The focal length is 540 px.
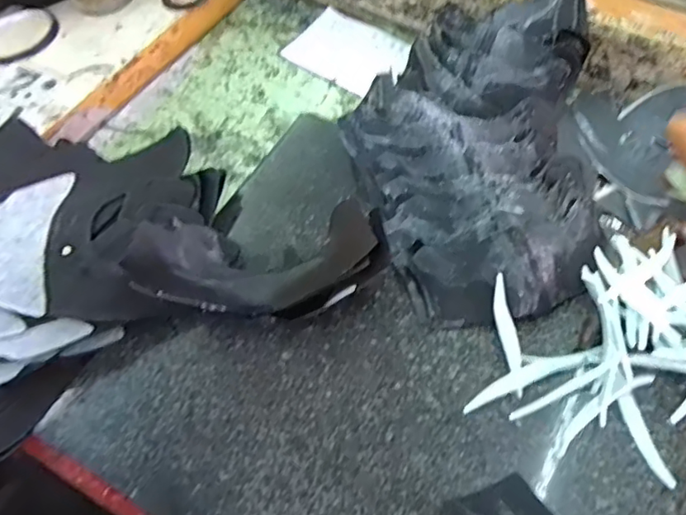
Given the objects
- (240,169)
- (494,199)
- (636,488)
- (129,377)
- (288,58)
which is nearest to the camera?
(636,488)

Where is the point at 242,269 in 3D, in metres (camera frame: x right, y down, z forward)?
(-0.080, 0.006, 0.495)

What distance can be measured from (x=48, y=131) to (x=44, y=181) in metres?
0.13

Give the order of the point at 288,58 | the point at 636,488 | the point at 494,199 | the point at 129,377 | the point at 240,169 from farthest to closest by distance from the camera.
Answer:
the point at 288,58 > the point at 240,169 > the point at 129,377 > the point at 494,199 > the point at 636,488

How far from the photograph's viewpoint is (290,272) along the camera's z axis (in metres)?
0.47

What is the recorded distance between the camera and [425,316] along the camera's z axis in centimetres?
44.0

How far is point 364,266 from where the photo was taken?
42.5 cm

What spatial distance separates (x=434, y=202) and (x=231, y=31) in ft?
1.29

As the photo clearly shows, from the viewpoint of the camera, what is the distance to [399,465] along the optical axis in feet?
1.31

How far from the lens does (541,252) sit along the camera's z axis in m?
0.40

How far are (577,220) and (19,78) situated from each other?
2.069ft

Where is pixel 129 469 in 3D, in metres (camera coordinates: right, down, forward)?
(-0.140, 0.142, 0.443)

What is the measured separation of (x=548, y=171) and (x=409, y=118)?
0.14 m

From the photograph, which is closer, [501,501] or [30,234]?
[501,501]

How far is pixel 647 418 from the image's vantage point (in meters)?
0.37

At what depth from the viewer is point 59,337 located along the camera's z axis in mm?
462

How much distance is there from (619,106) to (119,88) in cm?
55.6

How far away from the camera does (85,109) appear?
0.64 meters

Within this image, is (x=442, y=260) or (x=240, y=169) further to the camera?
(x=240, y=169)

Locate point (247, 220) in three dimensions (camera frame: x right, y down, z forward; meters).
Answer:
(-0.081, -0.037, 0.517)

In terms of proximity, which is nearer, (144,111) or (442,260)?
(442,260)

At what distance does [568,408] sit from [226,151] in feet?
1.37

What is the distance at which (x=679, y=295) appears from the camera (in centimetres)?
37.2
